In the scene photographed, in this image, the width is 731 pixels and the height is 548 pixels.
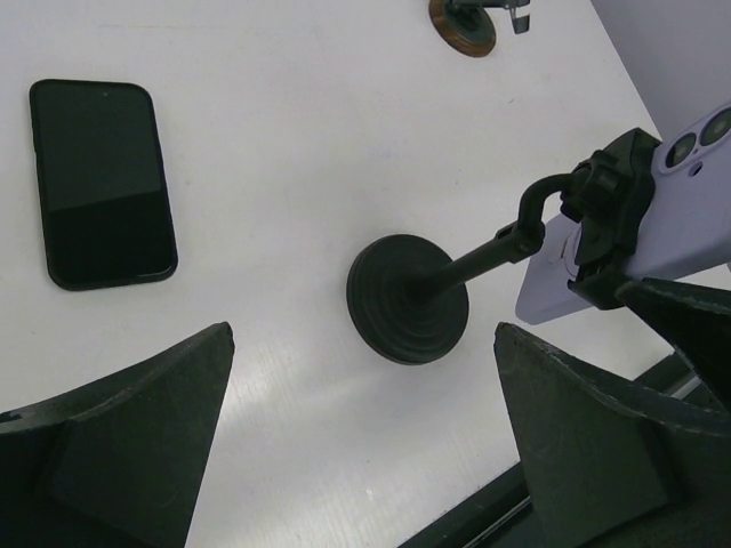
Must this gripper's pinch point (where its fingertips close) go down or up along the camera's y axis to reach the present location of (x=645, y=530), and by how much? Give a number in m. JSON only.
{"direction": "down", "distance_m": 0.023}

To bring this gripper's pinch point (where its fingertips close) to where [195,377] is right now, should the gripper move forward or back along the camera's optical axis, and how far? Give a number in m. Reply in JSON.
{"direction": "back", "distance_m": 0.032}

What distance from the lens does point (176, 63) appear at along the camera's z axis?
35.8cm

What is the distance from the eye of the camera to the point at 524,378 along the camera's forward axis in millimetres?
120

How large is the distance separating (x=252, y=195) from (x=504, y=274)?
0.251 meters

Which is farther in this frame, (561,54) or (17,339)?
(561,54)

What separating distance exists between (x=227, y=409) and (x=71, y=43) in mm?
290

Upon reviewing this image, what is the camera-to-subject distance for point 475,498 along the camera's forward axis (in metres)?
0.360

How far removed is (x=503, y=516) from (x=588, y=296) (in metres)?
0.243

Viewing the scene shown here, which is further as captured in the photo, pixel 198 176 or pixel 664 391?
pixel 664 391

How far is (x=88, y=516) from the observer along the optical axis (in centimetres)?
7.4

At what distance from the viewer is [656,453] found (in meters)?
0.066

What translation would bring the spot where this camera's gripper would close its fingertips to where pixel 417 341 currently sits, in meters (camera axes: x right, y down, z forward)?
(0.042, 0.032, 0.216)

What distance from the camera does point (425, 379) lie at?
372 millimetres

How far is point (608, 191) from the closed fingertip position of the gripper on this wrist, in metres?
0.142

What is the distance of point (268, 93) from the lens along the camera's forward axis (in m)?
0.388

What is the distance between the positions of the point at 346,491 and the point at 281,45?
1.256 feet

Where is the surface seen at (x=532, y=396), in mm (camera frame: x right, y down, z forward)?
(42, 30, 115)

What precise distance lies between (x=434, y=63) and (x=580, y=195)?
1.123ft

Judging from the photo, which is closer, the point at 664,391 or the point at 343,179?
the point at 343,179

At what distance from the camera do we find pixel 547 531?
0.106m

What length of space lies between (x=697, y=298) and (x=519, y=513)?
0.954 feet

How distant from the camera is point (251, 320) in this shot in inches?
12.77

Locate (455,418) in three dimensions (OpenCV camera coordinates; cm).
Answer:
(7.3, 11.4, 37.3)

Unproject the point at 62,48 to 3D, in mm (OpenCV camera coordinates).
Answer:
(-223, -170, 323)

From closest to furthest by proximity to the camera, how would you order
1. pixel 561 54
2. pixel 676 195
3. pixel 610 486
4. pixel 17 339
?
pixel 610 486 → pixel 676 195 → pixel 17 339 → pixel 561 54

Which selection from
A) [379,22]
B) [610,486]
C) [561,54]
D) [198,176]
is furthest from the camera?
[561,54]
